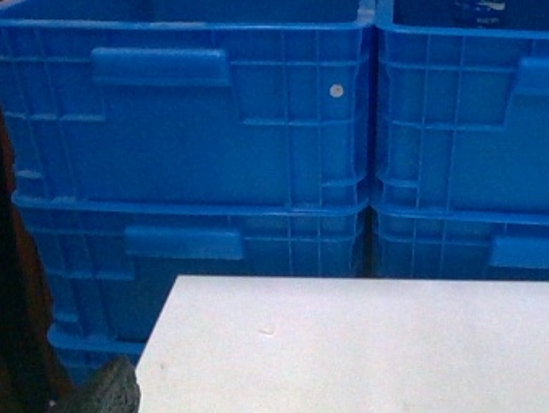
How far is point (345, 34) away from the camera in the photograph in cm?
48.9

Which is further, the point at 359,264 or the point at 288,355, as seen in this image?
the point at 359,264

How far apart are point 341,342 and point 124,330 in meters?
0.252

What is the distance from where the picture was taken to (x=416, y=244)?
0.572m

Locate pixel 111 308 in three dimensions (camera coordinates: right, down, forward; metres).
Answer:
(-0.153, 0.097, 0.642)

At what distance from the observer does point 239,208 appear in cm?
57.0

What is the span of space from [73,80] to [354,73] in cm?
21.7

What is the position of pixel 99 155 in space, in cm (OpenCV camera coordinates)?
(-14.2, -4.1, 56.4)

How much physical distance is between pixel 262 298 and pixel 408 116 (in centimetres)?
19.1

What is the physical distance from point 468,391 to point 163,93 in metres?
0.320

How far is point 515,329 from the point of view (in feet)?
1.608

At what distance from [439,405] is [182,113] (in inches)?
11.64

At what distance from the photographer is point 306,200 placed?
561 millimetres

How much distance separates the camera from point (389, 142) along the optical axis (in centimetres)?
53.8

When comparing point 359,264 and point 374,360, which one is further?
point 359,264

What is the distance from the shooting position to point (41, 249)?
0.628 m

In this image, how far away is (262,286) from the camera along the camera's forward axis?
562 millimetres

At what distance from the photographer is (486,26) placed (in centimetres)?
77.9

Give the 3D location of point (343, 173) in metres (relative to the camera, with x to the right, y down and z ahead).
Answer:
(0.058, -0.028, 0.548)

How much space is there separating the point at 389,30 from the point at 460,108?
0.083m
